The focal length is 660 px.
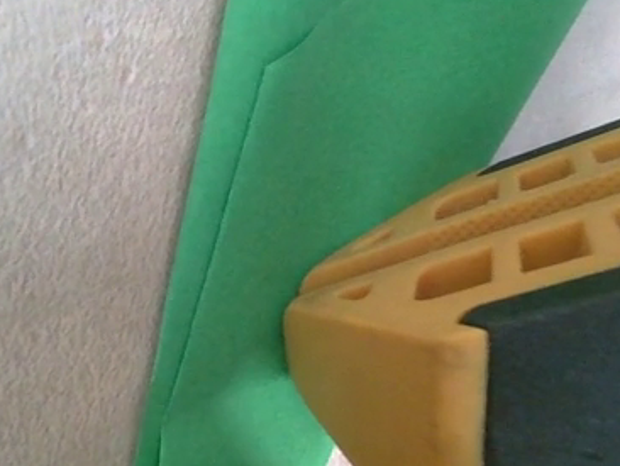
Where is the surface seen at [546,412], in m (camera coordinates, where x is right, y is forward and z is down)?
(0.024, 0.066, 0.018)

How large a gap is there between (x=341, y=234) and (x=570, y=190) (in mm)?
34

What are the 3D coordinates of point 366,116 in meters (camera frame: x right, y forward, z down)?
(0.009, 0.101, -0.018)

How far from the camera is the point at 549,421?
6.6 cm

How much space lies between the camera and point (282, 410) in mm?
103

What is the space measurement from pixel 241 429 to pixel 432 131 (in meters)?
0.057

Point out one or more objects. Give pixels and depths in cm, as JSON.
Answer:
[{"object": "paper", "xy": [404, 87], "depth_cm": 10.4}]

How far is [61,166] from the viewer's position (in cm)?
7.5

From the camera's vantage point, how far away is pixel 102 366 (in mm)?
82

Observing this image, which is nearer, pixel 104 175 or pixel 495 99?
pixel 104 175

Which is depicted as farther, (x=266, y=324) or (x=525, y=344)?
(x=266, y=324)

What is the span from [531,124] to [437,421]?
8.7cm

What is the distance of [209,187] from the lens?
3.45 inches

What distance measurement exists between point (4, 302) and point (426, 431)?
0.049m

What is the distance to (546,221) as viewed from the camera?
83mm

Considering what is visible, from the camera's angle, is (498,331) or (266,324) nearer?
(498,331)

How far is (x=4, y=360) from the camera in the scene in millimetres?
74

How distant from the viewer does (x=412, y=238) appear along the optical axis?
0.313 ft
